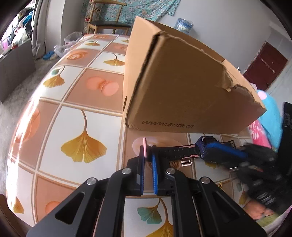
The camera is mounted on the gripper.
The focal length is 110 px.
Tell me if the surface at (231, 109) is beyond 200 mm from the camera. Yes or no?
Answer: no
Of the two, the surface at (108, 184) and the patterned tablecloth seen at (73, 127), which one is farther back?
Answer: the patterned tablecloth seen at (73, 127)
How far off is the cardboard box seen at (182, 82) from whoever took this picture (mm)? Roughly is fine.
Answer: around 83 mm
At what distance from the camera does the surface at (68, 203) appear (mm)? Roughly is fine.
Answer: around 40 mm
